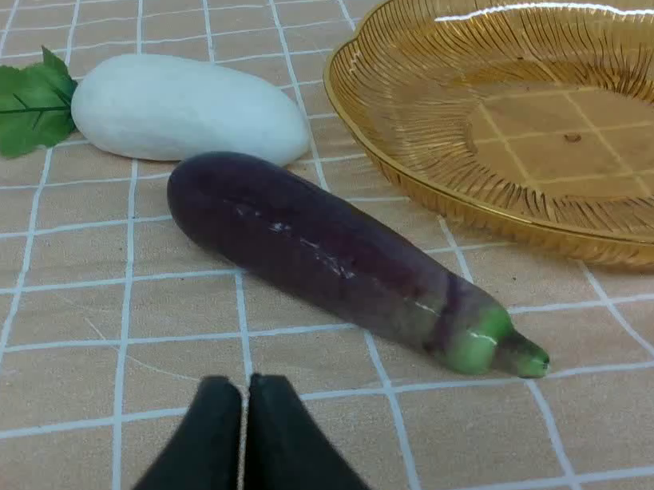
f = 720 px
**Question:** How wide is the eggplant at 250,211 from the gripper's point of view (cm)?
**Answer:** 3.9 centimeters.

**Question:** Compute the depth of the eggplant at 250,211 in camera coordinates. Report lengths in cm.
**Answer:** 28.0 centimeters.

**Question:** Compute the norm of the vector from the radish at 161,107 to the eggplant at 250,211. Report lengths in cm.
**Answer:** 9.4 centimeters.

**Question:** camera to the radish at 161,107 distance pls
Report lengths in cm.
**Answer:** 34.6 centimeters.

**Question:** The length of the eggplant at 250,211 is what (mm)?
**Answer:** 161 millimeters.

